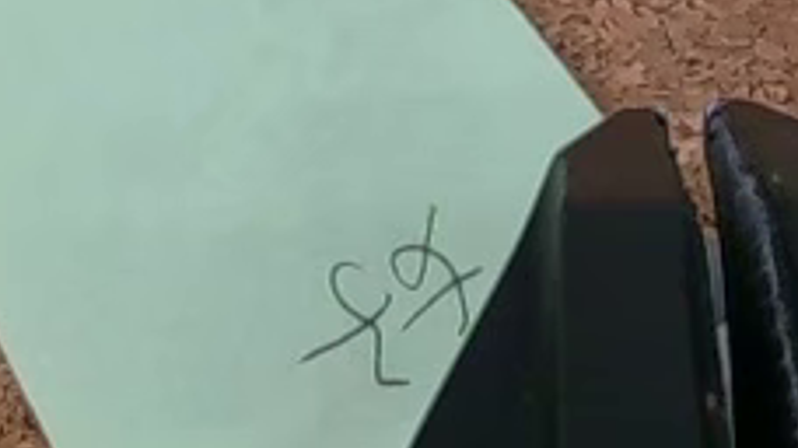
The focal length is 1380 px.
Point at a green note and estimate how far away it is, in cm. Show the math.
Pixel: (229, 131)
Opposite edges: (28, 395), (592, 115)
Span in the image = √((592 − 28)² + (395 − 115)²) = 630 px
Real span ≈ 5.1 cm
Distance = focal length × real span / span in the image = 1380 × 5.1 / 630 = 11.2 cm
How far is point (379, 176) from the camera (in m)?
0.12
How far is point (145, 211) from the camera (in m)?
0.12
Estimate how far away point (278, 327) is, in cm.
11.0
